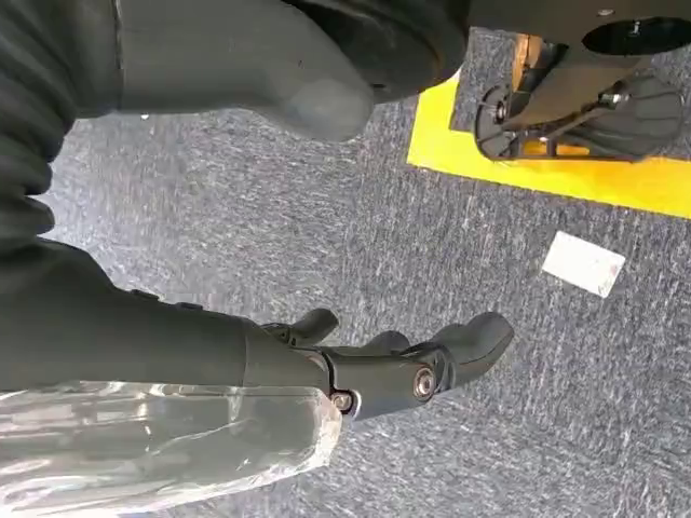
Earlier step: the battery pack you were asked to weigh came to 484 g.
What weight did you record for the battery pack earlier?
484 g
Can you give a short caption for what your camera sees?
Dark robotic hand above a carpeted floor
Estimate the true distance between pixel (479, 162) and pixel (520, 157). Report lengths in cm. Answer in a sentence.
That's roughly 6.9 cm.
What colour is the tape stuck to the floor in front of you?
The tape on the floor is yellow.
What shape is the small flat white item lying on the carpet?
Rectangular
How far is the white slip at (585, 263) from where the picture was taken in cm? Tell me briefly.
Around 54.2 cm.
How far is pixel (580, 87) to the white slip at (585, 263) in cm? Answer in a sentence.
I'd say 29.7 cm.
